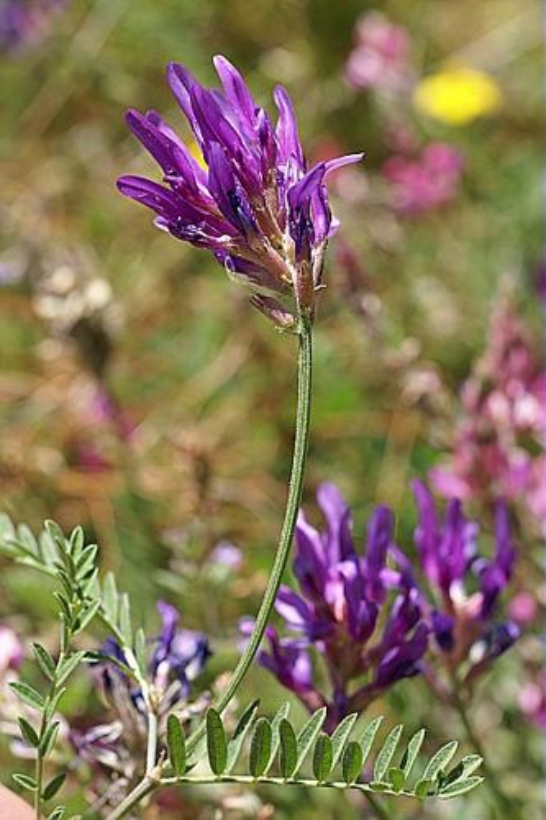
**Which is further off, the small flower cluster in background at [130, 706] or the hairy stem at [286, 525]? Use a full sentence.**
For the small flower cluster in background at [130, 706] versus the hairy stem at [286, 525], the deeper object is the small flower cluster in background.

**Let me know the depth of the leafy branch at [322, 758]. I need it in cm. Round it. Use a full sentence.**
The z-distance from the camera to the leafy branch at [322, 758] is 26 cm.

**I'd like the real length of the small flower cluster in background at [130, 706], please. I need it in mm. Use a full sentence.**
The length of the small flower cluster in background at [130, 706] is about 25 mm.

